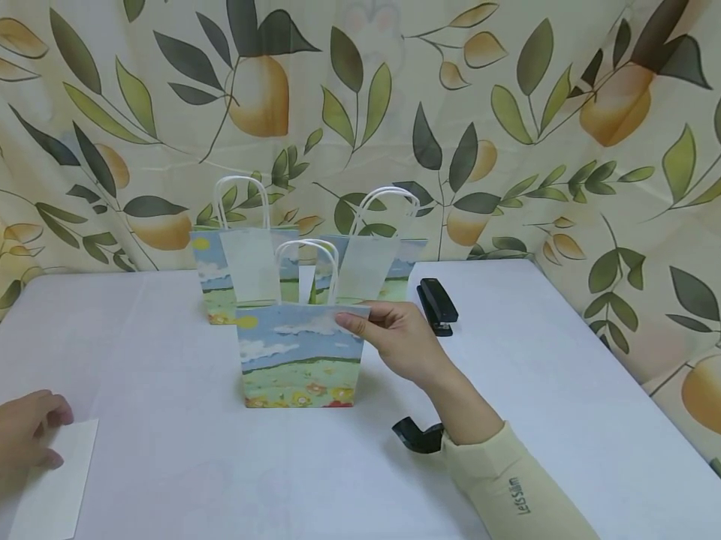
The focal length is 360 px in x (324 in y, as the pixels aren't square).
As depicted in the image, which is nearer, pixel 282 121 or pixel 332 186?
pixel 282 121

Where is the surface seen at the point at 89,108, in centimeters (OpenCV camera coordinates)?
(-35.0, -23.4, 41.9)

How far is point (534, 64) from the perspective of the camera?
1.677 ft

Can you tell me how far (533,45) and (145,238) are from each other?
651 millimetres

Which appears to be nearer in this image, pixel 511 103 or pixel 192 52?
pixel 192 52

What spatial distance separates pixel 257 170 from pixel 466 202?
14.42 inches

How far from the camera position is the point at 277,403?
483mm

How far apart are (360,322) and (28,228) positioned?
1.993ft

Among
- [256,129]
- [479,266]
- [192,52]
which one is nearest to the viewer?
[192,52]

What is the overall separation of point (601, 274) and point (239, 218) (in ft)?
1.996

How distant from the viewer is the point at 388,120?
1.723ft

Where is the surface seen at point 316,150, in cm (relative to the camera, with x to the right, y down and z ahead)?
(-6.7, -20.0, 54.0)

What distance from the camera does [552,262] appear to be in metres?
0.757

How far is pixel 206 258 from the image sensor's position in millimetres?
490

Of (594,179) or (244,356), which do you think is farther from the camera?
(594,179)

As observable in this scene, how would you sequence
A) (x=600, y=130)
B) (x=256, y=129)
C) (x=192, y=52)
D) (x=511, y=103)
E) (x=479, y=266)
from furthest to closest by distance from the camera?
(x=479, y=266) → (x=600, y=130) → (x=511, y=103) → (x=256, y=129) → (x=192, y=52)

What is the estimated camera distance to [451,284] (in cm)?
73.6

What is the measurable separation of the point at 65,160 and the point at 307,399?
1.710ft

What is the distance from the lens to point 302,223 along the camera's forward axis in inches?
25.25

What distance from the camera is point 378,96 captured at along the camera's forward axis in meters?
0.501

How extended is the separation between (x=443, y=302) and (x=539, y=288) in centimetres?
24.1

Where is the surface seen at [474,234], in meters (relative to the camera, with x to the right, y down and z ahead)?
(0.213, -0.075, 0.731)

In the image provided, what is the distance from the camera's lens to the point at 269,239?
48.1 centimetres
